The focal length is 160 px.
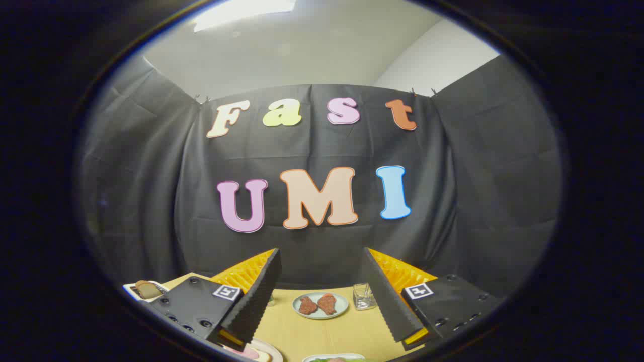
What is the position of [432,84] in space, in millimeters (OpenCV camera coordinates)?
(922, -1032, 918)

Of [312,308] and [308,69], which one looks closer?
[312,308]

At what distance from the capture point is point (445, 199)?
778mm

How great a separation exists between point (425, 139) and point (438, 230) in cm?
63.2

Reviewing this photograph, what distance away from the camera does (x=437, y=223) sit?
2.493ft

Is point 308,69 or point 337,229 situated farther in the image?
point 308,69

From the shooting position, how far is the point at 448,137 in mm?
828

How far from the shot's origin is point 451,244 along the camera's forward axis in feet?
2.459

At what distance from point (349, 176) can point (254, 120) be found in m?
0.644

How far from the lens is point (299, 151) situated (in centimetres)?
79.1

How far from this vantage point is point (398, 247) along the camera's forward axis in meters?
0.741

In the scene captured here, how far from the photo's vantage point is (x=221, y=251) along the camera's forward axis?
2.231 ft

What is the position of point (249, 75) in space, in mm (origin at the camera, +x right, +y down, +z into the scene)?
(-1071, -1804, 1583)

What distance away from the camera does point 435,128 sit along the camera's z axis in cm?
83.1

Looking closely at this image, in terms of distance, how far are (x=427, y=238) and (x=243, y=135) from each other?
1220 millimetres

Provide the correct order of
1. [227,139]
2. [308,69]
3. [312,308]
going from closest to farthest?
1. [312,308]
2. [227,139]
3. [308,69]

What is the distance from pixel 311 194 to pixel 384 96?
869mm

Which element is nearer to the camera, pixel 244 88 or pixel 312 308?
pixel 312 308

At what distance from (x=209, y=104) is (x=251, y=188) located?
2.882ft

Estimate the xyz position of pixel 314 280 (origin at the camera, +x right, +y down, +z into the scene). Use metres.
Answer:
(-0.058, 0.531, 0.695)

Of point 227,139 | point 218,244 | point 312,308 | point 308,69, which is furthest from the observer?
point 308,69

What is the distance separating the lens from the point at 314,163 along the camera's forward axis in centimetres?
78.2

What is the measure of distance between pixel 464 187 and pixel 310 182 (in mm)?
890
